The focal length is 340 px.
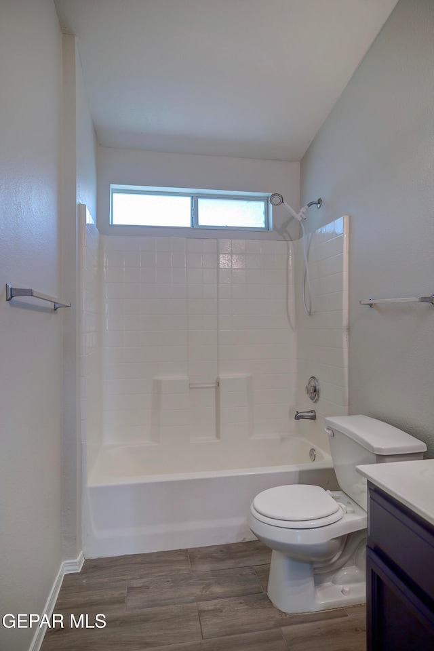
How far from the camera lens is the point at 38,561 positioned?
4.31 feet

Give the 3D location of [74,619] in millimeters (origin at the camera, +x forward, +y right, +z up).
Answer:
(1438, -599, -1234)

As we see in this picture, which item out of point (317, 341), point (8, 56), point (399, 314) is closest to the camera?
point (8, 56)

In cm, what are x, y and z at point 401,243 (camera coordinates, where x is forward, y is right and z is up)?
(160, 86, 38)

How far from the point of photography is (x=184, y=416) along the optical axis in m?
2.55

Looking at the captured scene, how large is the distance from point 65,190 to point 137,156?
1057 millimetres

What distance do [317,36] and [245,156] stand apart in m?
1.01

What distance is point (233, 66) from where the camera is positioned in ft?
6.21

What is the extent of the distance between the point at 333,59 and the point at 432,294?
1434mm

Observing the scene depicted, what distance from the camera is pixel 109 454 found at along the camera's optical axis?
92.0 inches

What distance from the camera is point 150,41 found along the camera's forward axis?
174 centimetres

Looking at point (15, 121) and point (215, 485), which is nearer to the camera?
point (15, 121)

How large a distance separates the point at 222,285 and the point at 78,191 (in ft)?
4.01

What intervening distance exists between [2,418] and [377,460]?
4.50 feet

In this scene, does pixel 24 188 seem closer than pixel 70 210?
Yes

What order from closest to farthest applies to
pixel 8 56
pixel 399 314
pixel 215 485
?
pixel 8 56 < pixel 399 314 < pixel 215 485

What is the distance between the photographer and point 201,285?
8.68ft

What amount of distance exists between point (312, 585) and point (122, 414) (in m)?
1.58

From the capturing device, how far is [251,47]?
1.78 m

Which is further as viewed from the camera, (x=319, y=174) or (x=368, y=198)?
(x=319, y=174)

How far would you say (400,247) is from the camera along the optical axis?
5.28 feet

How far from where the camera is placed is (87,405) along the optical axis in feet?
6.17

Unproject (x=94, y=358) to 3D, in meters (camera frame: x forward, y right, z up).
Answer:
(2.18, -0.78, -0.21)
